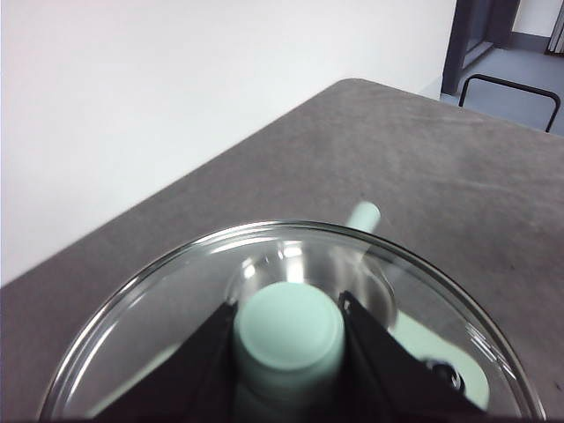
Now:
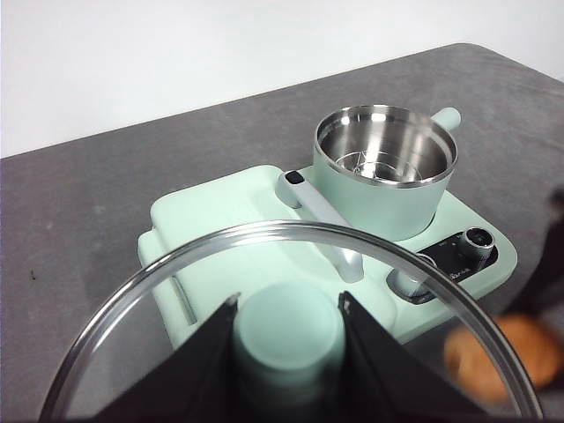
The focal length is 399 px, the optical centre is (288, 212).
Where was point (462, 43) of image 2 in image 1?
[344, 80]
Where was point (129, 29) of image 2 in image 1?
out of view
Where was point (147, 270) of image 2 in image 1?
moved
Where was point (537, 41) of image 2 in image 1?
[410, 54]
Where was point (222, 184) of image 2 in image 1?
hidden
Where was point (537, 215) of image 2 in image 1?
[480, 283]
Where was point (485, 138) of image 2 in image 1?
[400, 195]
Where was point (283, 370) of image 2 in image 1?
moved
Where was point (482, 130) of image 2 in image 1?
[395, 186]
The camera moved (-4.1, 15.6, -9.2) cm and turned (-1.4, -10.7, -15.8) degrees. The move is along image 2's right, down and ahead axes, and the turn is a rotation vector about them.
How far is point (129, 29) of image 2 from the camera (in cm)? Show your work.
Match in image 1: out of view, so can't triangulate
Depth by eye: about 62.2 cm
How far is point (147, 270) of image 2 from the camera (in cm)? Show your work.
Match in image 1: it moved, so can't triangulate
Depth by eye: about 16.9 cm
